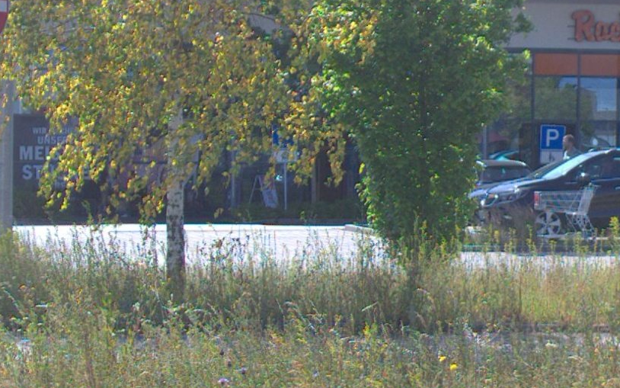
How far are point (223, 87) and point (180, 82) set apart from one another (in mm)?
416

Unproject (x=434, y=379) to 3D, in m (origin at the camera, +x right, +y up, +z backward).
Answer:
(0.74, -1.09, -15.49)

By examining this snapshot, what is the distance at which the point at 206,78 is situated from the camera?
70.0ft

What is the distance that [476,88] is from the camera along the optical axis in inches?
1081

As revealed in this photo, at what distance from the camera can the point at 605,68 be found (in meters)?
70.5

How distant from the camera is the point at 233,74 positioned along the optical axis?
21215mm

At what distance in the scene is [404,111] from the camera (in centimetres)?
2817

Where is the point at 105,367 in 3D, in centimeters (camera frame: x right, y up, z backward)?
(-118, -99, -1504)

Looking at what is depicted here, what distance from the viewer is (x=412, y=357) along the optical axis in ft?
52.1

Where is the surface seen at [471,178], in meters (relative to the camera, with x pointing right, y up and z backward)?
(1.72, 0.17, -27.90)

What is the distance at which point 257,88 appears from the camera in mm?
21231

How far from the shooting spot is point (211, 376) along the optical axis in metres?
15.4

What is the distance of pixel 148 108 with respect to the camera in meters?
21.7

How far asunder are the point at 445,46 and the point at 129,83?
20.9ft
